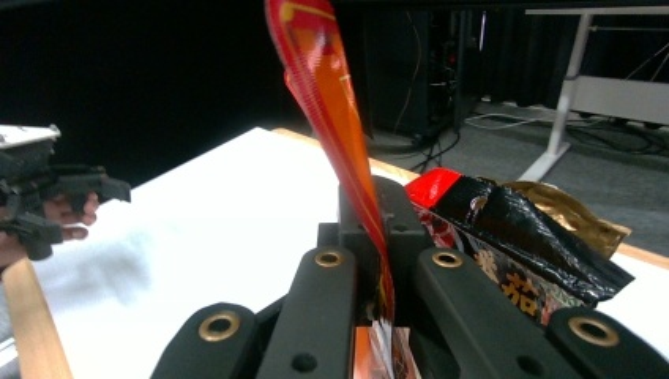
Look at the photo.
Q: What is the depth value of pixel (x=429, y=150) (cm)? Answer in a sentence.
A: The distance between the lens and pixel (x=429, y=150) is 183.7 cm.
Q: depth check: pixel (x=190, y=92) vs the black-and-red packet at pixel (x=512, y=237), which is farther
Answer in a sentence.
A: Given pixel (x=190, y=92) and the black-and-red packet at pixel (x=512, y=237), the farther one from the lens is pixel (x=190, y=92).
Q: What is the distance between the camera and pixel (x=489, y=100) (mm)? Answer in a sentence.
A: Pixel (x=489, y=100) appears at a camera distance of 2164 mm.
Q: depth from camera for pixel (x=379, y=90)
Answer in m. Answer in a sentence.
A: The z-distance from the camera to pixel (x=379, y=90) is 1.678 m.
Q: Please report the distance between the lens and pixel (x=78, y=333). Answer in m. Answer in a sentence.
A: Pixel (x=78, y=333) lies at roughly 0.411 m from the camera.
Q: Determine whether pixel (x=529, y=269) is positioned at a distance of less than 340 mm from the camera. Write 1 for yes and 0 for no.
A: 1
